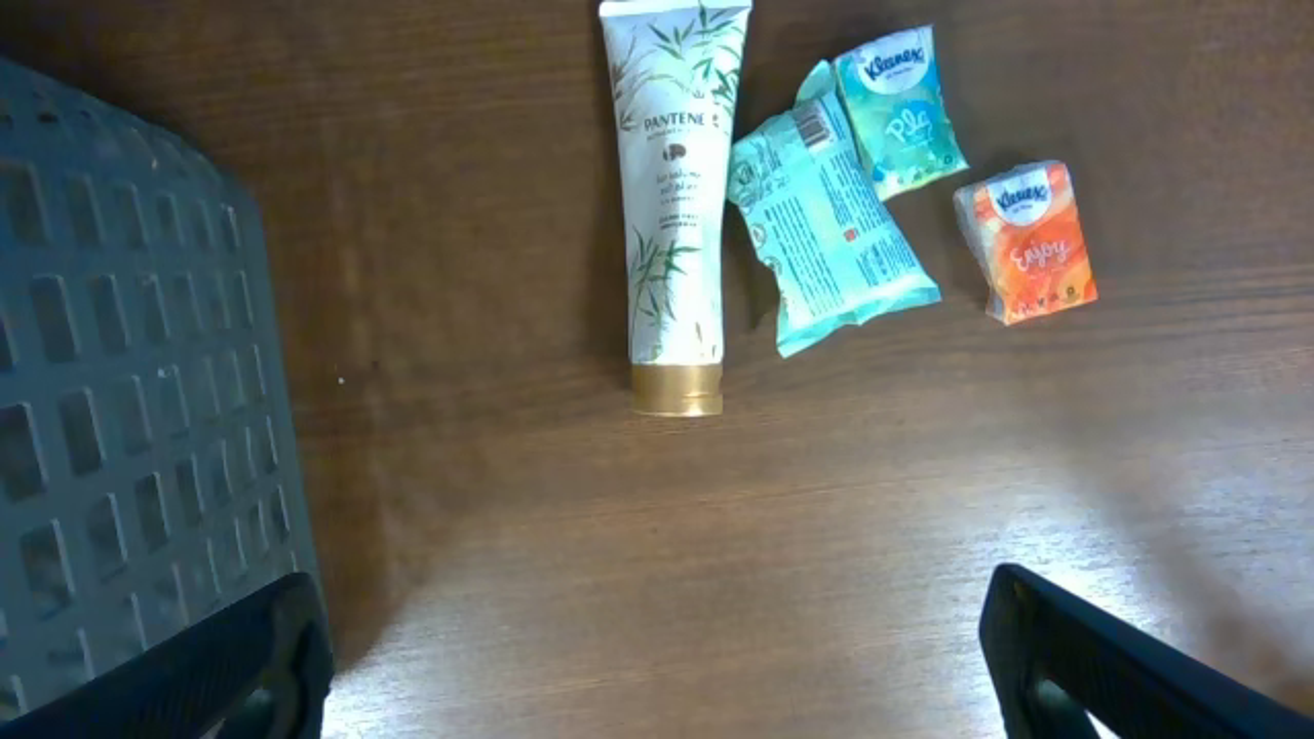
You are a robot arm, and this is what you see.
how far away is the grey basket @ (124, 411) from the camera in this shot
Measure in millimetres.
approx. 231 millimetres
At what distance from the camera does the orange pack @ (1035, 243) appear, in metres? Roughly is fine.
approx. 0.34 metres
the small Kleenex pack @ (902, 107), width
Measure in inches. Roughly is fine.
approx. 2 inches
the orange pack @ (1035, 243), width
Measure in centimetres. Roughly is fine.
approx. 5 centimetres
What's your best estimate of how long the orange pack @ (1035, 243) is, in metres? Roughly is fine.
approx. 0.08 metres
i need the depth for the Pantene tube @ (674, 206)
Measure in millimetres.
approx. 321 millimetres
